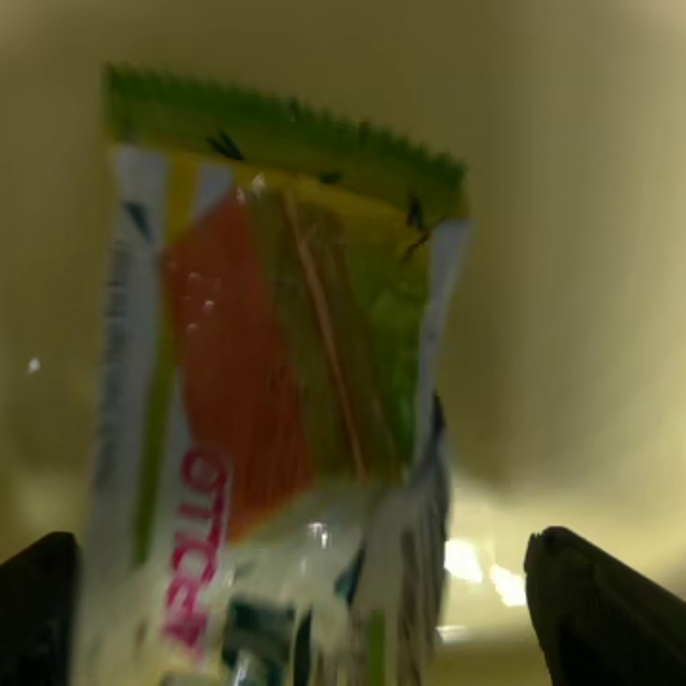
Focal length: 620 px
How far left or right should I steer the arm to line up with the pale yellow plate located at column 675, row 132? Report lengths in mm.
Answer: Right: 55 mm.
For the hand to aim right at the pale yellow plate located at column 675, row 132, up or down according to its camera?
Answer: Up.
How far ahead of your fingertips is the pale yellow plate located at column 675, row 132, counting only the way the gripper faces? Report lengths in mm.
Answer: 23 mm.
